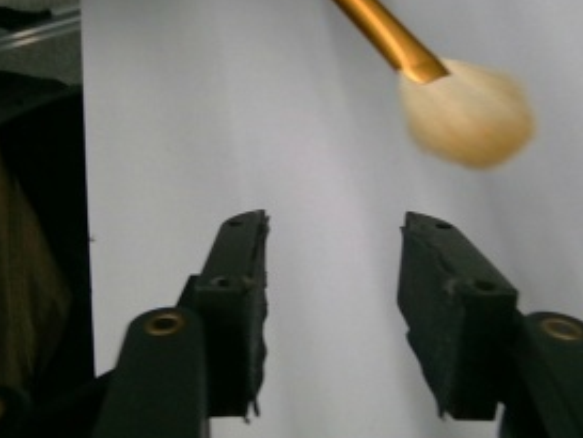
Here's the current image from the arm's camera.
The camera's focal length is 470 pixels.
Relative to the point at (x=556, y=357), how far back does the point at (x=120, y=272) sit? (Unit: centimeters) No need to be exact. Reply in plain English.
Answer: Compared with the point at (x=556, y=357), the point at (x=120, y=272) is farther from the lens by 16 cm.
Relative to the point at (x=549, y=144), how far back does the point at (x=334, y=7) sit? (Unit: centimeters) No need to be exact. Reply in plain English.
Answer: Compared with the point at (x=549, y=144), the point at (x=334, y=7) is farther from the lens by 5 cm.
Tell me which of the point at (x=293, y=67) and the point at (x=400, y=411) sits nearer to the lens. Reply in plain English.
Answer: When the point at (x=293, y=67) and the point at (x=400, y=411) are compared by distance to the camera, the closer is the point at (x=400, y=411).
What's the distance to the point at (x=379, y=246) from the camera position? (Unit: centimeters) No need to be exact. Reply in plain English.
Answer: The distance between the camera and the point at (x=379, y=246) comes out to 20 cm.
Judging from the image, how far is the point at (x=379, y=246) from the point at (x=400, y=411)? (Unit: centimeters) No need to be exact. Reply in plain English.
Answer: The distance of the point at (x=379, y=246) from the point at (x=400, y=411) is about 7 cm.
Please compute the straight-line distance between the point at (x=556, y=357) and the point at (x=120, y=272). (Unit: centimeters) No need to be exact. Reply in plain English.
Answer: The actual distance between the point at (x=556, y=357) and the point at (x=120, y=272) is close to 20 cm.
